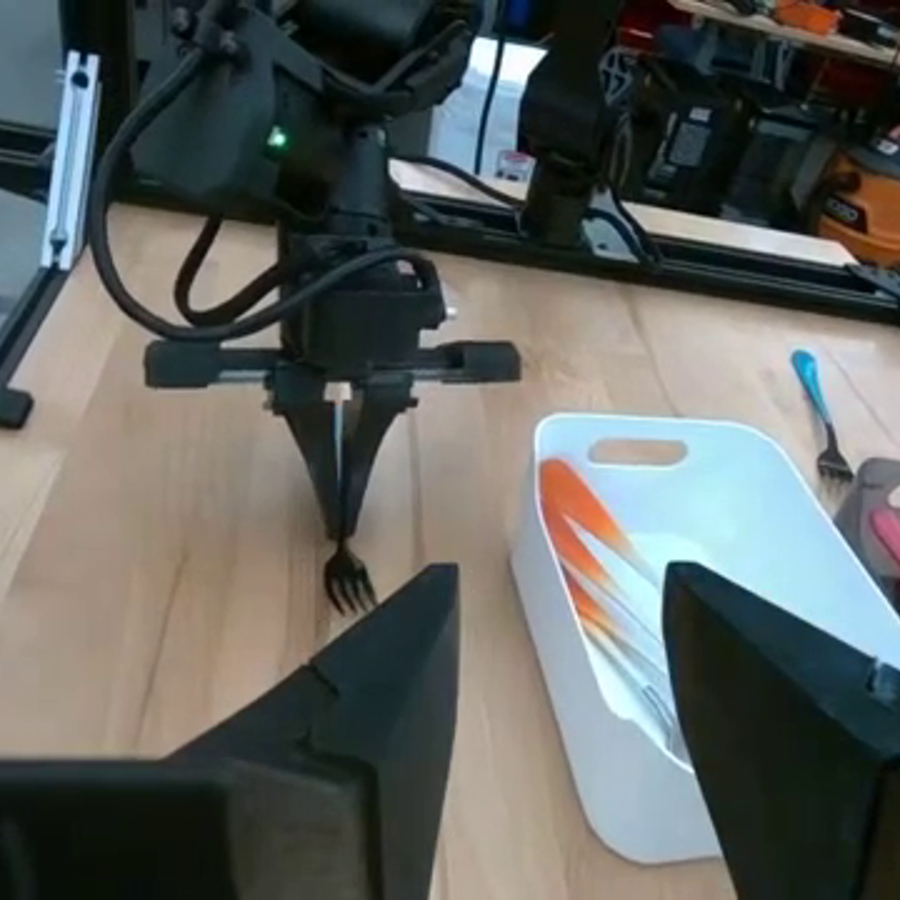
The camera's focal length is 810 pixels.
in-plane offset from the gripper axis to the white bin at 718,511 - right: 12 cm; down: 13 cm
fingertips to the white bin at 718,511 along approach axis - 31 cm
